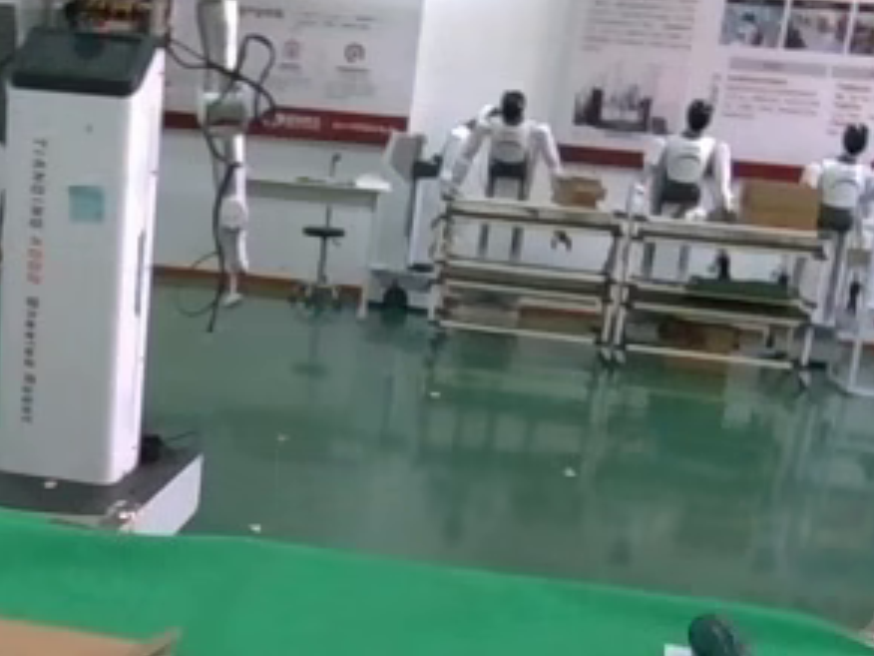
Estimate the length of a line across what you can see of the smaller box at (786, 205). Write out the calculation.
Real span ≈ 35.9 cm
Edges: (744, 200), (818, 210)
Span in pixels = √((818 - 744)² + (210 - 200)²) = 75 px
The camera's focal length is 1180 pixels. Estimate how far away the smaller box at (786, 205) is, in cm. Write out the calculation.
Distance from the camera = focal length · real span / span in pixels = 1180 · 35.9 / 75 = 564.8 cm
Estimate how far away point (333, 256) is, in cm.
676.8
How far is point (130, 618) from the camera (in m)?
0.689
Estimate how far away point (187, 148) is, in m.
5.862
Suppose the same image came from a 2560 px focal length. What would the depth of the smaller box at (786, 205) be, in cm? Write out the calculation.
Distance from the camera = focal length · real span / span in pixels = 2560 · 35.9 / 75 = 1225.4 cm
